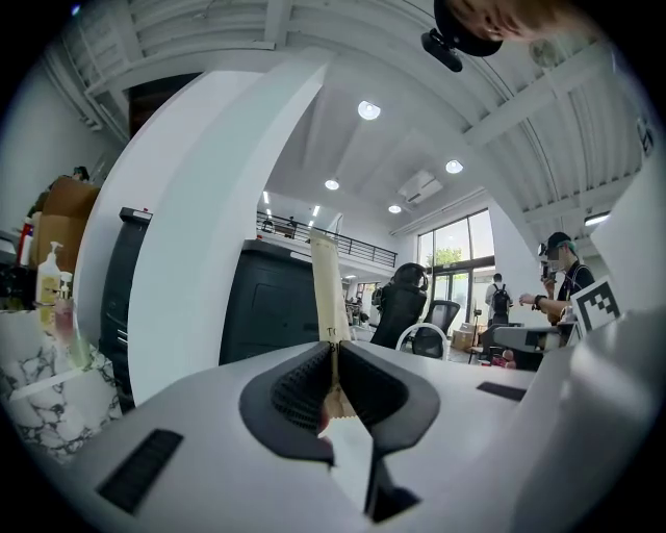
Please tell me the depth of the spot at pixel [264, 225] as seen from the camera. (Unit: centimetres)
Looks like 536.3 cm.
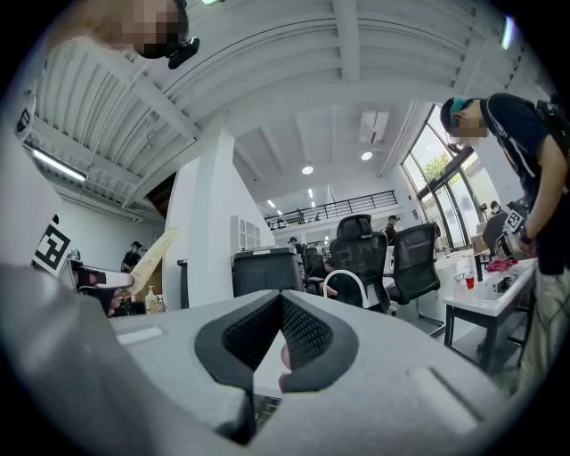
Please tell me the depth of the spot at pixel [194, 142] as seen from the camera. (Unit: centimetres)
Looks like 129.7 cm.
